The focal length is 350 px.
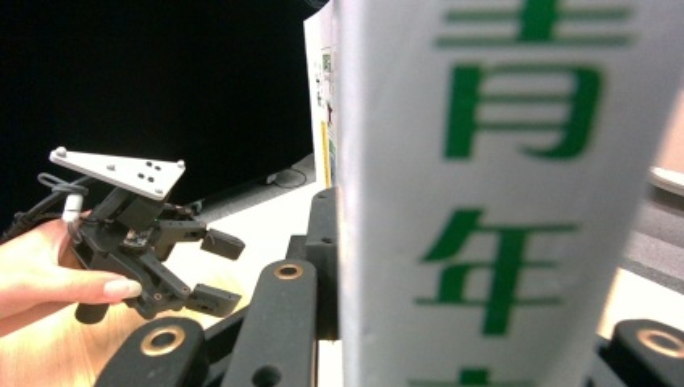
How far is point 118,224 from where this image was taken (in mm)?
270

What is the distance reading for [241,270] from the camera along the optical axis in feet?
1.364

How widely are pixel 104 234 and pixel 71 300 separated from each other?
0.051 metres

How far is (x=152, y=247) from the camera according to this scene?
301 millimetres

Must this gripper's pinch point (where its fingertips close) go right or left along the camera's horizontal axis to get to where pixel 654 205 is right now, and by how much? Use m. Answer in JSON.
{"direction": "right", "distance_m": 1.351}

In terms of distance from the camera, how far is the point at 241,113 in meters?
1.408

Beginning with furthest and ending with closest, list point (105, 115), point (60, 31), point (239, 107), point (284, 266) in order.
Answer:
point (239, 107), point (105, 115), point (60, 31), point (284, 266)

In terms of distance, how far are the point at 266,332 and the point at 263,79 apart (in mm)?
1452

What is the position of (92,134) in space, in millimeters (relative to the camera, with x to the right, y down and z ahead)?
(-785, -190, 1102)

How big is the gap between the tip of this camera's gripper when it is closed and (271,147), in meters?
1.518

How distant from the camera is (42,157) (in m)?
1.043

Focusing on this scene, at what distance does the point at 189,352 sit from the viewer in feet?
0.202

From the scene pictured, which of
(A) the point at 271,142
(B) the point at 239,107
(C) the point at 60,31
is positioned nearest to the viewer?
(C) the point at 60,31

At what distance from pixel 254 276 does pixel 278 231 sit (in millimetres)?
87

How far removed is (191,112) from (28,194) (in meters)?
0.551

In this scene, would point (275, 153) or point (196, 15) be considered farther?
point (275, 153)

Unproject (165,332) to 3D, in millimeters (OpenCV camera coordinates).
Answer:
(-33, 26, 66)

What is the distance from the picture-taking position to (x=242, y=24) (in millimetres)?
1251

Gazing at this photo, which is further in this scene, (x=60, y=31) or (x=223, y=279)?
(x=60, y=31)

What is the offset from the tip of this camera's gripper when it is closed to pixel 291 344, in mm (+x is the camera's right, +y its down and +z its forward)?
(-18, 18, -51)

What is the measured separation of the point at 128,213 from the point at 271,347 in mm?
255

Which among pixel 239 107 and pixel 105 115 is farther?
pixel 239 107

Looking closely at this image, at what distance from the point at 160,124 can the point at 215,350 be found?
1.327 metres

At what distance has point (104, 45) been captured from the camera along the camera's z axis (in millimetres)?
1017

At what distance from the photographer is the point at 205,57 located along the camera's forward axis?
47.99 inches

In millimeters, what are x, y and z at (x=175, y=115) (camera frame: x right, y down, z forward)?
(-588, -282, 1242)

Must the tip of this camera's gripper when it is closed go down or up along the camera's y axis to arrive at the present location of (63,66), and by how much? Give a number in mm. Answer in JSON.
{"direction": "up", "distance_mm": 368}
